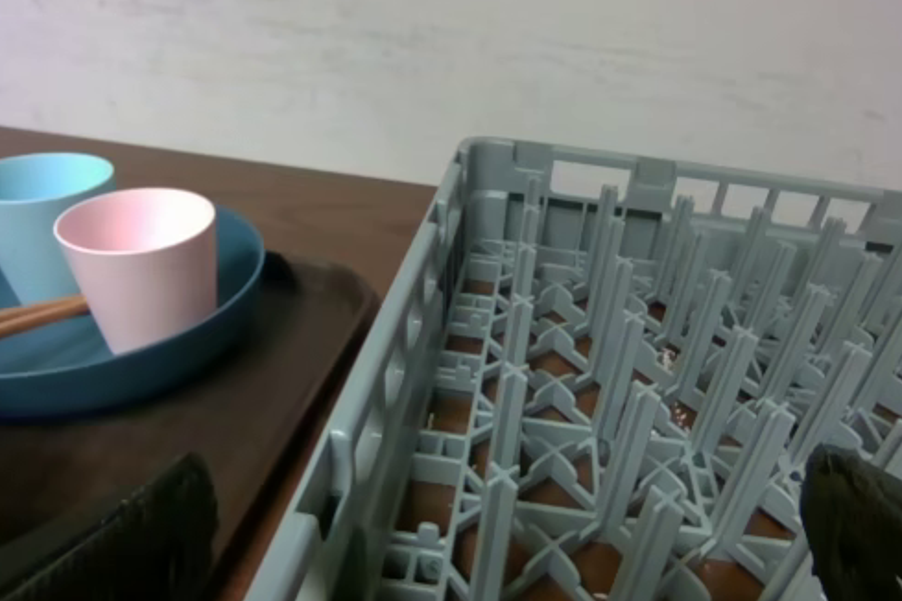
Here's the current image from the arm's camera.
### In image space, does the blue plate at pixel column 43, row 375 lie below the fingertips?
No.

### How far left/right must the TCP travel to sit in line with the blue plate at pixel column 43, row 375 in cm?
Left by 20.5 cm.

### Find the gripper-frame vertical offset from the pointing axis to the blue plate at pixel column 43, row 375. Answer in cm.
Down by 7.8 cm.

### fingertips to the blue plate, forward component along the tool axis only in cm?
15.3 cm.

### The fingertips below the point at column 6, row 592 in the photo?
No.

